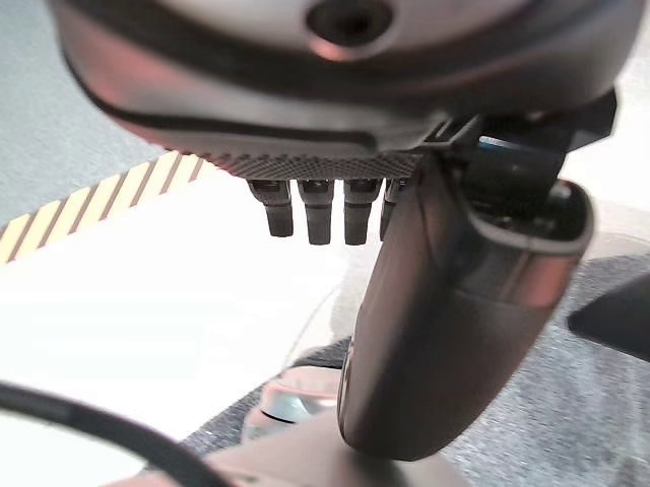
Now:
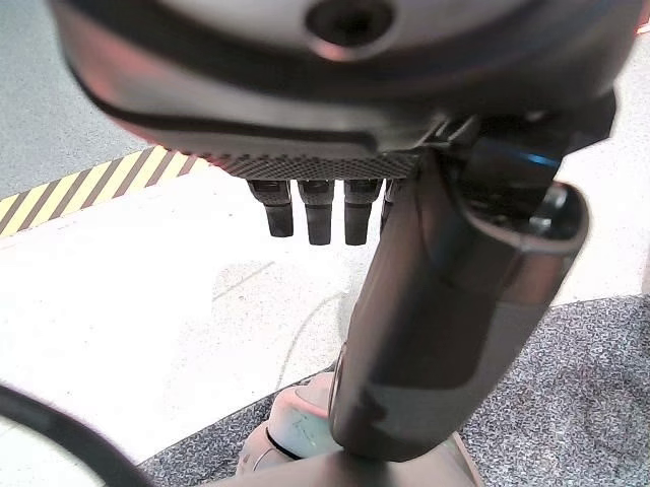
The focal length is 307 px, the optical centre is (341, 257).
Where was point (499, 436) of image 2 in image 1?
hidden
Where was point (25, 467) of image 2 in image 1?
out of view
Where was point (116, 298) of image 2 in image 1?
[83, 331]
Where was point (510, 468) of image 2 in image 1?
hidden
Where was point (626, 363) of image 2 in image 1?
hidden
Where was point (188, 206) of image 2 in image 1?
[142, 236]
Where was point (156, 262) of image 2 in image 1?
[118, 292]
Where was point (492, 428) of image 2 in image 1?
hidden
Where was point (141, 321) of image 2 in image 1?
[111, 348]
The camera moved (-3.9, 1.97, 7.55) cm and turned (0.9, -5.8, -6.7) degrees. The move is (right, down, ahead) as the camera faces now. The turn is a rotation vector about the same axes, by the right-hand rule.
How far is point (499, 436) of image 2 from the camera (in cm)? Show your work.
Same point in image 1: hidden, so can't triangulate
Depth by eye ~ 45.3 cm
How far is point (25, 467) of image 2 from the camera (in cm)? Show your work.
Same point in image 1: out of view, so can't triangulate
Depth by eye ~ 48.3 cm
